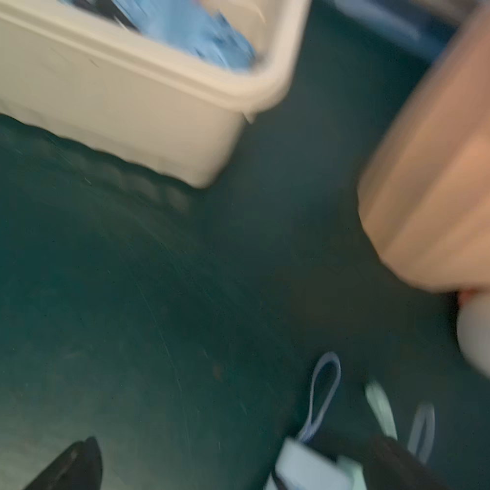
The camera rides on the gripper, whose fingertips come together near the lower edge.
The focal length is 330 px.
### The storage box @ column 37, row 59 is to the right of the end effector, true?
no

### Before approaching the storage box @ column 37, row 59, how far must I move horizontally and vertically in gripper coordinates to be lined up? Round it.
left: 5 in, up: 4 in

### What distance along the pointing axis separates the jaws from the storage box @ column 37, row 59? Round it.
7 in

